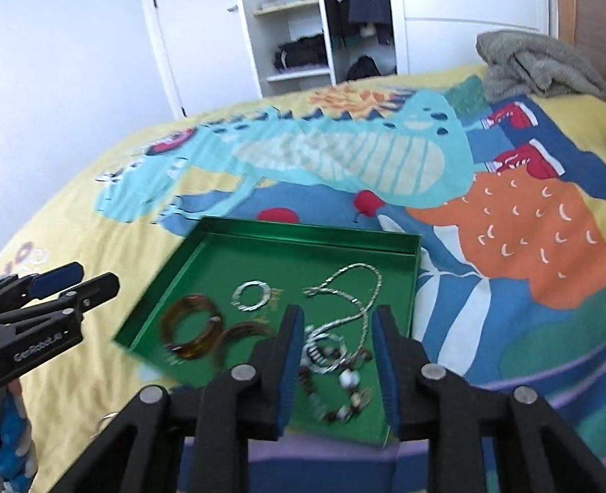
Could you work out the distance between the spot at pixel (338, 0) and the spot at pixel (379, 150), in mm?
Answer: Approximately 1132 mm.
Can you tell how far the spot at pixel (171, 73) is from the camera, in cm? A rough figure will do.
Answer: Approximately 207 cm.
